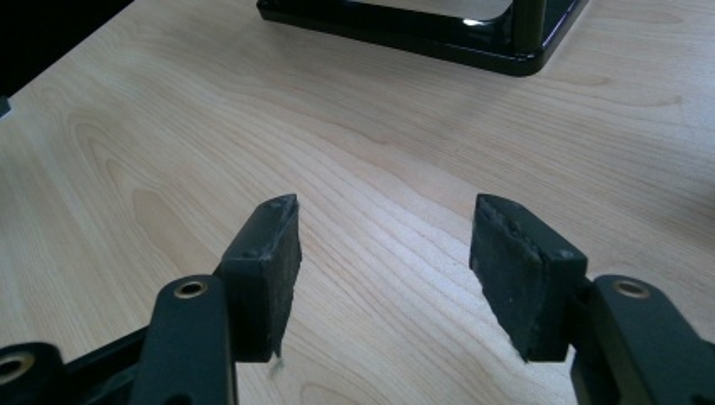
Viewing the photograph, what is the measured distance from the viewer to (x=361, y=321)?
0.173 m

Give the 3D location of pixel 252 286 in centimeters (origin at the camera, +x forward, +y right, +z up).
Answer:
(7.2, -2.0, -1.6)

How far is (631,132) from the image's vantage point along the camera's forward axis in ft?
0.591

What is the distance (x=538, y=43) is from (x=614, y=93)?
0.161 feet

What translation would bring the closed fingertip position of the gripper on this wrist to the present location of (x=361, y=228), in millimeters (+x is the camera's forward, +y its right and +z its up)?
(87, -6, -5)

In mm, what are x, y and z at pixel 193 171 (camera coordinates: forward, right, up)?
(266, -119, 23)

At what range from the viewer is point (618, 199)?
6.51 inches

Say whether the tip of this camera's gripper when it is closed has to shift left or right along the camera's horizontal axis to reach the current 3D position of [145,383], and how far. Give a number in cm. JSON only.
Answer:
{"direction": "left", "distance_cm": 3.8}

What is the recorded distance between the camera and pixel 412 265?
17.9cm

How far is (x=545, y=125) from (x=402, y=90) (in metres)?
0.092

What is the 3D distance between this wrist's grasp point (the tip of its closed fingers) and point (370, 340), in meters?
0.077

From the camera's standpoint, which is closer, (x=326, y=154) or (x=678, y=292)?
(x=678, y=292)

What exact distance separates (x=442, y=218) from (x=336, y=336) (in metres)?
0.078

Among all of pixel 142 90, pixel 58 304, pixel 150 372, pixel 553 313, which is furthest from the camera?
pixel 142 90

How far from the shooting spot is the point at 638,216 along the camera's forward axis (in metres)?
0.159

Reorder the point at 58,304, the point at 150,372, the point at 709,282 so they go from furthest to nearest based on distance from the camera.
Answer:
the point at 58,304 > the point at 709,282 > the point at 150,372

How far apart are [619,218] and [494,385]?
9.2 cm

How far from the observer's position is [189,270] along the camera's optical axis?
220mm

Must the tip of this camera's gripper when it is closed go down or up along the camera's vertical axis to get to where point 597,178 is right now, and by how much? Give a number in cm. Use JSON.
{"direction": "up", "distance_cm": 2.0}

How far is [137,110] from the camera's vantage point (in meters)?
0.333

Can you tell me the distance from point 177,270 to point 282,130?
0.376ft

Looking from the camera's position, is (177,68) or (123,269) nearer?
(123,269)

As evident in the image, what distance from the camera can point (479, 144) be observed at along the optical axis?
0.669ft

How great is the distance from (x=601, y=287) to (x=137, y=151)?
0.330 m

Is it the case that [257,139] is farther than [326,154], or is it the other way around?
[257,139]

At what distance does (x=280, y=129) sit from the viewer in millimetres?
260

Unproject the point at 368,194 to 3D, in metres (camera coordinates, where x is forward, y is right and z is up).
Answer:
(0.209, 0.007, 0.005)
